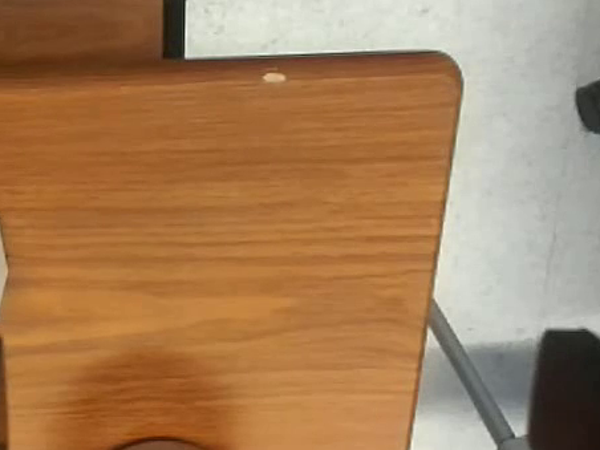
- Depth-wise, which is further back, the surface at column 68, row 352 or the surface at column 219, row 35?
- the surface at column 219, row 35
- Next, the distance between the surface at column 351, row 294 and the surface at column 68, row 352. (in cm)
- 15.7 centimeters
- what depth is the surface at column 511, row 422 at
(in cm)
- 163.9 centimeters
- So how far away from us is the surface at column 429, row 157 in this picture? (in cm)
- 52.1 centimeters
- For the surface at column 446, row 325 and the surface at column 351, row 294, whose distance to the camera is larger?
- the surface at column 446, row 325
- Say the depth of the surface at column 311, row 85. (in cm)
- 48.9 centimeters
